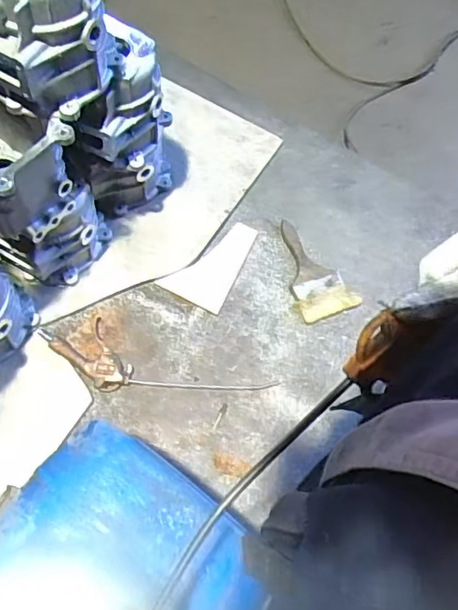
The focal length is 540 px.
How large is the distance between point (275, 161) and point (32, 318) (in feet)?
1.811

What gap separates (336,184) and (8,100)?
25.57 inches

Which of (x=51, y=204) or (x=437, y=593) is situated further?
(x=51, y=204)

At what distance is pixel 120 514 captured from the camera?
566 mm

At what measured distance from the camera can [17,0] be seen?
52.9cm

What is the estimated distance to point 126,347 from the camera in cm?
87.7

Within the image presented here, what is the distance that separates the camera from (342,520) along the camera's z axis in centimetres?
22.7

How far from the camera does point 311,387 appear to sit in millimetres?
894

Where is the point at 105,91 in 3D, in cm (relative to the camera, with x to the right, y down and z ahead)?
(-15.9, -27.4, 67.7)

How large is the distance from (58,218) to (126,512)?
412 millimetres

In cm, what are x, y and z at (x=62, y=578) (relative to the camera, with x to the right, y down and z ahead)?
(-16.3, 26.6, 53.0)

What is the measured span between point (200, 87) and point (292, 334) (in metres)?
0.561

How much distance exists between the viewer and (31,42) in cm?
55.1

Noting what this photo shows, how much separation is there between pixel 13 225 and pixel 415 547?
666mm

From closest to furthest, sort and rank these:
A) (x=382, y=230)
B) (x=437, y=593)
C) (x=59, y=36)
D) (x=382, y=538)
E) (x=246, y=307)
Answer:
(x=437, y=593) < (x=382, y=538) < (x=59, y=36) < (x=246, y=307) < (x=382, y=230)

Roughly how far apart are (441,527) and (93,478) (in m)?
0.470

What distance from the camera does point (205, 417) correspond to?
0.859m

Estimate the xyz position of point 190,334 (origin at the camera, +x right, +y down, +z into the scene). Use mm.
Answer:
(-66, 49, 912)

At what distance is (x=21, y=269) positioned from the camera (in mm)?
879

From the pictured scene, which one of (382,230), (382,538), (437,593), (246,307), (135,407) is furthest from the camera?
(382,230)

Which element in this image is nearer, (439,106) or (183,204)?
(183,204)

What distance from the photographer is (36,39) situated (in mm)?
555

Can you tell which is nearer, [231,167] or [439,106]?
[231,167]
